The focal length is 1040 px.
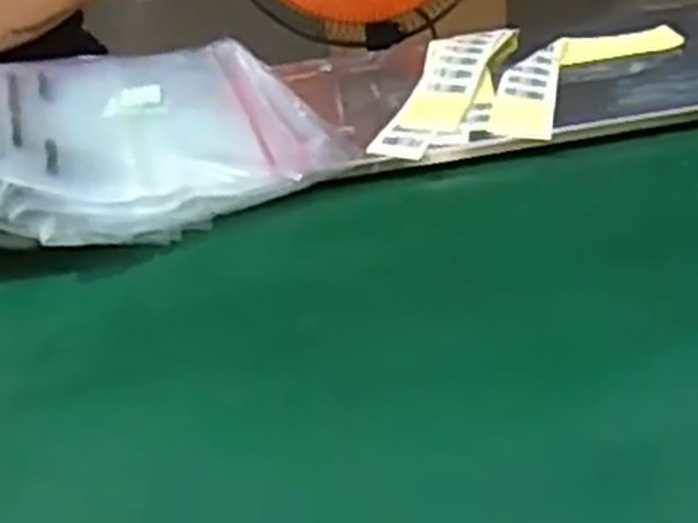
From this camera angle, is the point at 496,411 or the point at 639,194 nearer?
the point at 496,411

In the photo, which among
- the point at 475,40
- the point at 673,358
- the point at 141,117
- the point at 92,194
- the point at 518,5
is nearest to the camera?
the point at 673,358

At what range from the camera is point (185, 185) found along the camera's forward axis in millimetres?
862

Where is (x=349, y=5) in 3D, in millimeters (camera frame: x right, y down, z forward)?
(0, -289, 1158)

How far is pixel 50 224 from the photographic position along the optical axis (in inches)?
32.18

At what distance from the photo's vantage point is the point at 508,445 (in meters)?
0.634

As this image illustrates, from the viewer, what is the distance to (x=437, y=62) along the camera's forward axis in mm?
1005

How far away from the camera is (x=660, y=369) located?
0.674m

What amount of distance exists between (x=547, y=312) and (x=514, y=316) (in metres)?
0.024

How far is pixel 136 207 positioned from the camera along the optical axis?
84.1 centimetres

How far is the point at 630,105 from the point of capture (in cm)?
93.3

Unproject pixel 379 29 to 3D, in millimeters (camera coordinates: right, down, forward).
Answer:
(40, -300, 1327)

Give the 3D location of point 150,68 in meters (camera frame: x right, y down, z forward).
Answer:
(-0.199, -0.193, 1.040)

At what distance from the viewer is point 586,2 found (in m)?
2.664

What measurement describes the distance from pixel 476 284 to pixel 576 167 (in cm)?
18.8

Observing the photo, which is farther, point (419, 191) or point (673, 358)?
point (419, 191)

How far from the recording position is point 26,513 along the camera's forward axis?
0.631 meters

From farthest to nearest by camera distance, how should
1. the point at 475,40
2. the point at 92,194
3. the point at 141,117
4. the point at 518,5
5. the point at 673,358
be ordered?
1. the point at 518,5
2. the point at 475,40
3. the point at 141,117
4. the point at 92,194
5. the point at 673,358

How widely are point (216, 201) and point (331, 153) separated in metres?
0.109

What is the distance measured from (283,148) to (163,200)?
0.115 meters

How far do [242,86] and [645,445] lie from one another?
541 mm

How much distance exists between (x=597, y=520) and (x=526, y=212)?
304 millimetres
